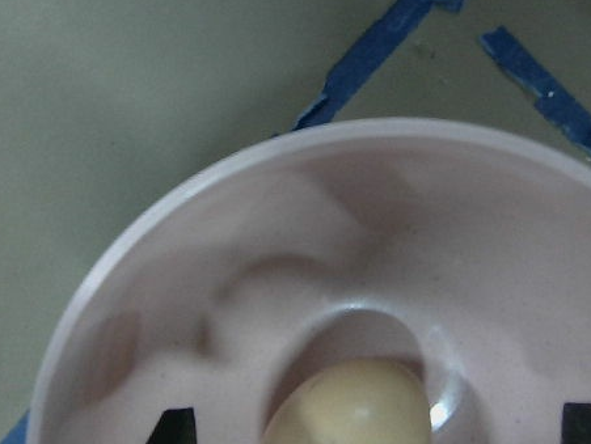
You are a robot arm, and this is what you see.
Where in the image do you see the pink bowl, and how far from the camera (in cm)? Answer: (429, 231), 17 cm
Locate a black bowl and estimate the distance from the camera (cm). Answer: Not in this picture
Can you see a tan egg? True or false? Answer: True
